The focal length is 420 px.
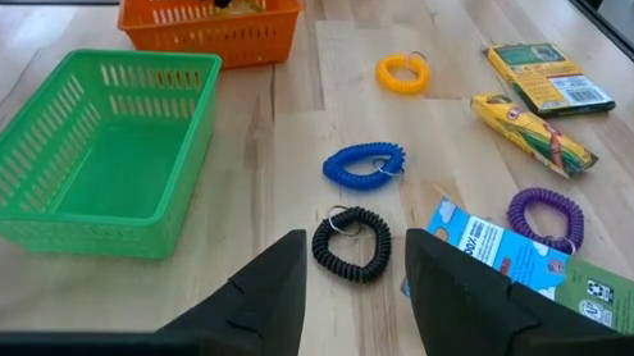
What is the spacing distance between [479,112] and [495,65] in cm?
9.4

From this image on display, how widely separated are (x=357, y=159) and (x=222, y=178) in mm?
100

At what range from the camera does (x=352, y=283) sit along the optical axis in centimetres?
24.6

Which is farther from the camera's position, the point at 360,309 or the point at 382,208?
the point at 382,208

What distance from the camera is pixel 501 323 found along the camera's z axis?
2.47 inches

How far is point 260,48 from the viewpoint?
0.372 m

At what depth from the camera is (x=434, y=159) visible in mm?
317

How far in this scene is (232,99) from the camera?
36.0 cm

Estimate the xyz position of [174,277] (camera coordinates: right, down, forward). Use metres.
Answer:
(-0.084, 0.059, 0.247)

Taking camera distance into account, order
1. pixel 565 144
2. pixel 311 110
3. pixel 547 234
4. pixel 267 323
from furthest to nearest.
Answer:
pixel 311 110 → pixel 565 144 → pixel 547 234 → pixel 267 323

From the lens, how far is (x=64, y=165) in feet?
0.938

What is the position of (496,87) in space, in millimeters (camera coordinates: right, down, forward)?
(166, -84, 379)

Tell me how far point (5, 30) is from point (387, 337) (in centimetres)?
48.1

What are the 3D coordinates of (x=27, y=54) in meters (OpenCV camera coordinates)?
(-0.281, -0.120, 0.399)

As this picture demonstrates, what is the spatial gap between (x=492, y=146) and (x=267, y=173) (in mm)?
178

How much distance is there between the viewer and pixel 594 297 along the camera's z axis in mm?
213

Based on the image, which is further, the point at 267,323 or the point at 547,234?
the point at 547,234

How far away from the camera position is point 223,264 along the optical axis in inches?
9.98

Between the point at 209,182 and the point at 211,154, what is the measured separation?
0.093 feet

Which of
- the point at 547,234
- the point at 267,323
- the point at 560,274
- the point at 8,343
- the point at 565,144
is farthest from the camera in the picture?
the point at 565,144

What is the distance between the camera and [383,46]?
0.421 meters

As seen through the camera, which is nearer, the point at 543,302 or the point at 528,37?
the point at 543,302

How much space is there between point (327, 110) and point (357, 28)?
14.6cm
